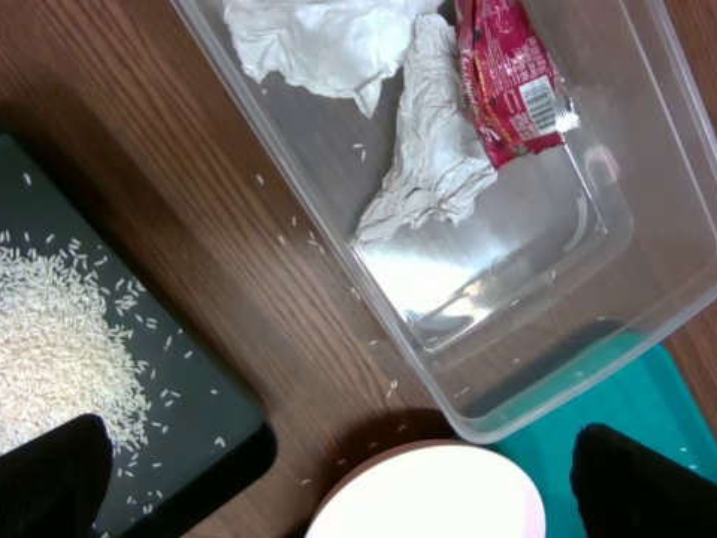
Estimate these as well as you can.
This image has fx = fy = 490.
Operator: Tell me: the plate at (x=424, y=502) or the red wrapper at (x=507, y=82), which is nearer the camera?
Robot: red wrapper
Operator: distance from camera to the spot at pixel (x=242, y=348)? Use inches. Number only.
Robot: 12.9
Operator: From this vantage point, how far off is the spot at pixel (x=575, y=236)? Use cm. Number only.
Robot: 35.0
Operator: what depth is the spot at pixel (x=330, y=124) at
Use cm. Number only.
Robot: 30.4
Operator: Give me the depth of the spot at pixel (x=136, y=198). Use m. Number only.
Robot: 0.299
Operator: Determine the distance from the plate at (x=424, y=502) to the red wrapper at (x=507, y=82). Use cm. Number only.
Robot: 30.1
